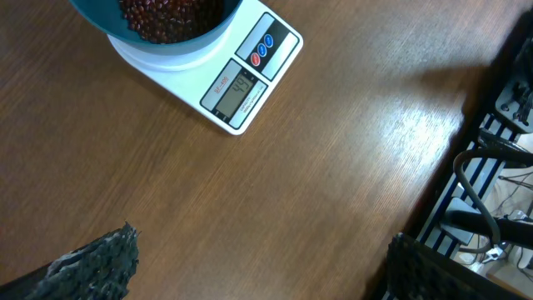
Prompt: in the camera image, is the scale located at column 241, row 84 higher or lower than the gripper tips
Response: Higher

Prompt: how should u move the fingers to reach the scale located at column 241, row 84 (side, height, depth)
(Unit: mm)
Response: Left: 30mm, up: 0mm, forward: 255mm

